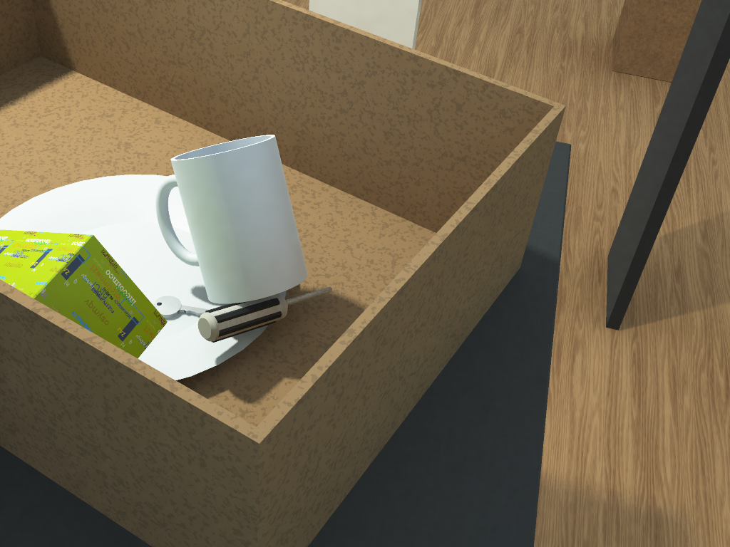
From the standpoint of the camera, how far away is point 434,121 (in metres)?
0.754

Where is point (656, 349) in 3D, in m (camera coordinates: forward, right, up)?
(2.043, 0.676, -0.176)

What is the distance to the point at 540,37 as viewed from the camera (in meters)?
3.192

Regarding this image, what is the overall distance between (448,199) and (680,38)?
2445mm

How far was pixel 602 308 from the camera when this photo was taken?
2132 millimetres

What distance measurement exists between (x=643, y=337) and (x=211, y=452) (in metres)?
1.777

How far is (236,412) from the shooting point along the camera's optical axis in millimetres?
644

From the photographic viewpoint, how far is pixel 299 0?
10.601 feet

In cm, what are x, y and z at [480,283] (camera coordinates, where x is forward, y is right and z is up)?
(69.0, 9.1, -0.8)

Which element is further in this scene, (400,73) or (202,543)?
(400,73)

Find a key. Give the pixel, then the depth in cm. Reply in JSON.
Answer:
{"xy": [175, 307], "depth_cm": 70.6}

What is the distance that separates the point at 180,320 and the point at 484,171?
11.18 inches

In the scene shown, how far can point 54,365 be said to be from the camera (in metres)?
0.493

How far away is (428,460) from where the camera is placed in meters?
0.632

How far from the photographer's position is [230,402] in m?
0.650

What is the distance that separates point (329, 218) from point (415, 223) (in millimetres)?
81

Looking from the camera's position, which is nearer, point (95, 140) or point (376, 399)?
point (376, 399)

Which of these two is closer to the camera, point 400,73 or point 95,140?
point 400,73
